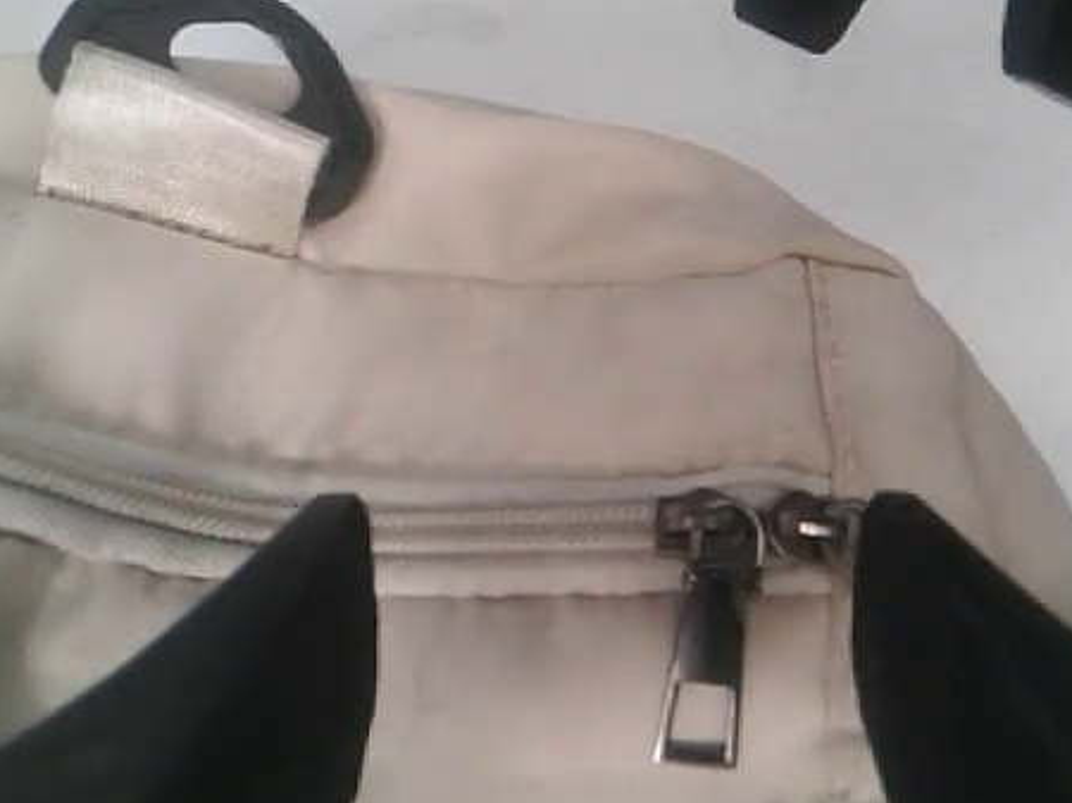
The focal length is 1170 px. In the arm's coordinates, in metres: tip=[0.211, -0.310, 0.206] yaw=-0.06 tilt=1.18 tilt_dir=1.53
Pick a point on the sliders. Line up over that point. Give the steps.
Sliders: pixel (708, 527)
Where the gripper would land: (624, 751)
Error right in the picture ≈ 0.012 m
Error up in the picture ≈ 0.023 m
Picture right, in the arm's axes = (cos(yaw), sin(yaw)) = (cos(-0.06), sin(-0.06)) = (0.998, -0.060)
Picture up, in the arm's axes = (-sin(yaw), cos(yaw)) = (0.060, 0.998)
Move = error right × picture right + error up × picture up = 0.012 × (0.998, -0.060) + 0.023 × (0.060, 0.998) = (0.013, 0.022) m
New position = tip + move = (0.211, -0.310) + (0.013, 0.022) = (0.224, -0.288) m
Length of the move = √(0.013² + 0.022²) = 0.026 m
Lined up to begin with (within 0.02 m)? 0.026 ≥ 0.02, so no
